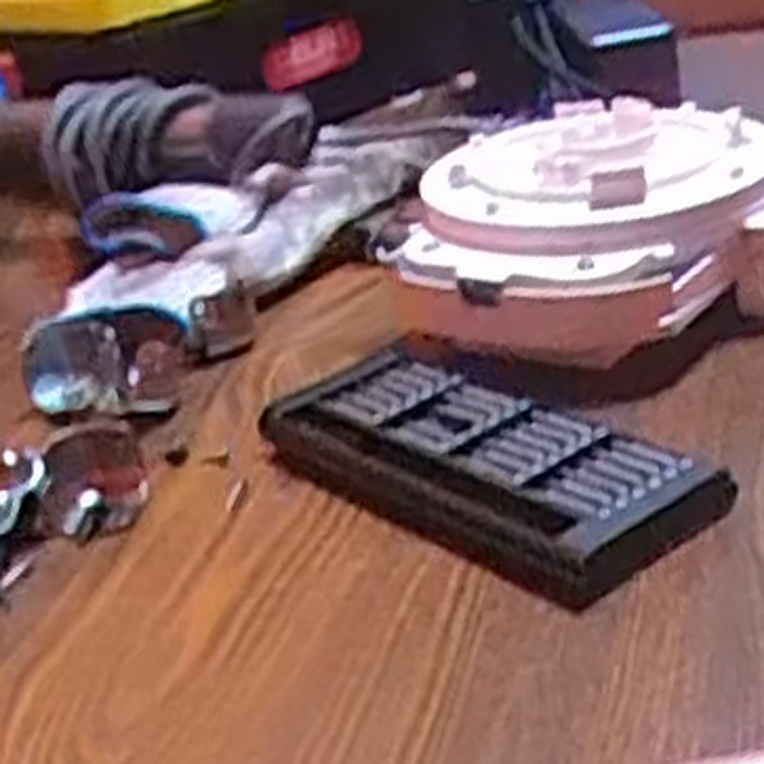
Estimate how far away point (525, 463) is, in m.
0.433
